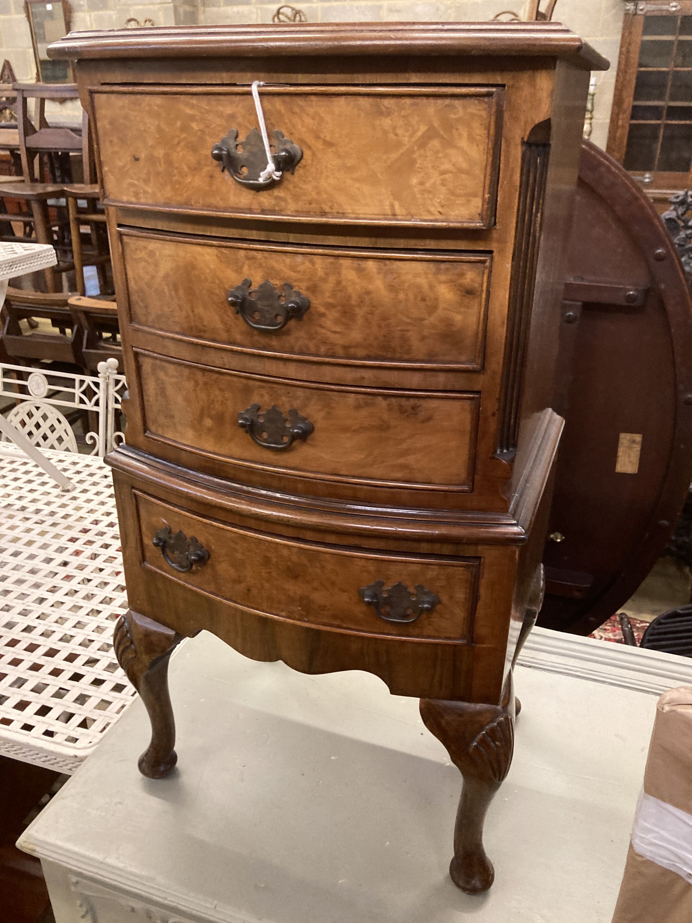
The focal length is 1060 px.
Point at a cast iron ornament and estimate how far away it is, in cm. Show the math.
Position in the image: (256, 158)
Endpoints: (211, 155), (300, 159)
Apparent span = √((300 - 211)² + (159 - 155)²) = 89 px
Real span ≈ 8.3 cm
Distance from the camera = focal length · real span / apparent span = 1060 · 8.3 / 89 = 98.9 cm
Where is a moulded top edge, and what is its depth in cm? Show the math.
Position in the image: (339, 41)
Endpoints: (48, 50), (583, 41)
Apparent span = √((583 - 48)² + (50 - 41)²) = 535 px
Real span ≈ 46.3 cm
Distance from the camera = focal length · real span / apparent span = 1060 · 46.3 / 535 = 91.7 cm
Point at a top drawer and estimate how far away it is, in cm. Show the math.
Position in the image: (330, 138)
Endpoints: (98, 141), (497, 161)
Apparent span = √((497 - 98)² + (161 - 141)²) = 400 px
Real span ≈ 36.5 cm
Distance from the camera = focal length · real span / apparent span = 1060 · 36.5 / 400 = 96.7 cm
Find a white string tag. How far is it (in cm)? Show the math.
Position in the image: (263, 131)
Endpoints: (255, 80), (271, 178)
Apparent span = √((271 - 255)² + (178 - 80)²) = 99 px
Real span ≈ 9.2 cm
Distance from the camera = focal length · real span / apparent span = 1060 · 9.2 / 99 = 98.5 cm
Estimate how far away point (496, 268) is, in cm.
98.0
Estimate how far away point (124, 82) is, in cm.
104.9
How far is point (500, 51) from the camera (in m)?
0.900
